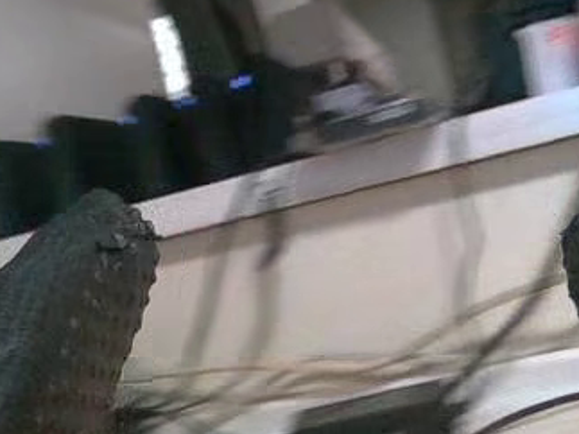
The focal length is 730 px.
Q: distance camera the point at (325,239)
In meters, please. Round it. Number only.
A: 0.64
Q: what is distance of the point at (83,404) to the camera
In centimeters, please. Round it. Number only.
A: 8
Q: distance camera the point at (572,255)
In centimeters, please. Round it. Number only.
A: 10
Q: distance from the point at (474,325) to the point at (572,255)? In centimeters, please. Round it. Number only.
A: 51
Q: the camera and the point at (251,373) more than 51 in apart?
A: no
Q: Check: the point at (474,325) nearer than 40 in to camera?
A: yes
